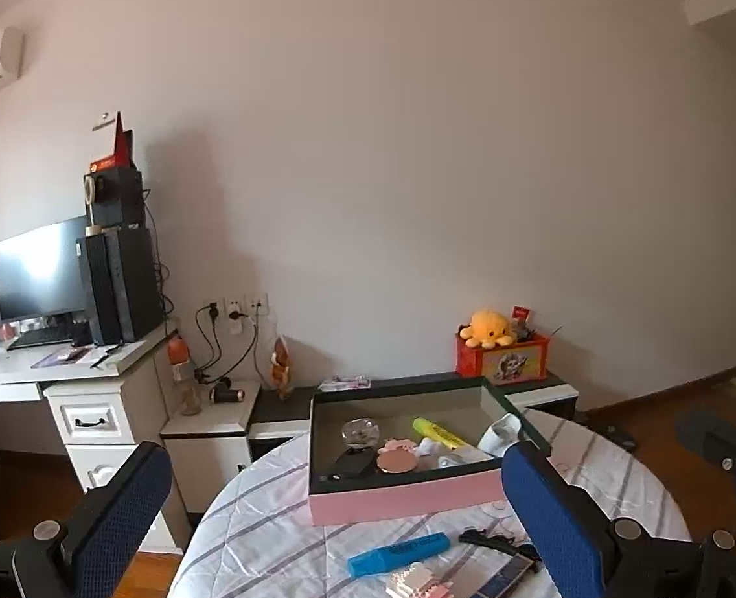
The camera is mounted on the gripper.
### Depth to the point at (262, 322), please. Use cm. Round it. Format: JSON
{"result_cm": 146}

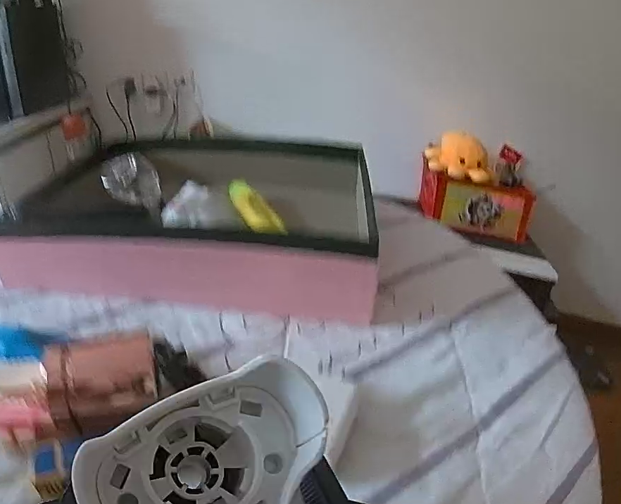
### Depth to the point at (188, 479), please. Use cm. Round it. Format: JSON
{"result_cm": 8}

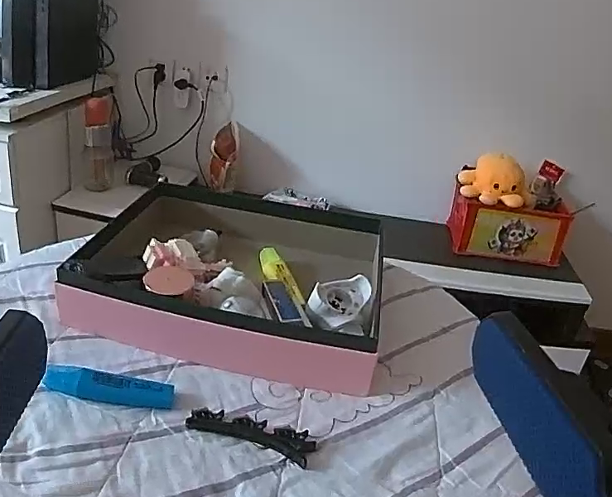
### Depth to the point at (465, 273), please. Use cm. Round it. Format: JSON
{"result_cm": 126}

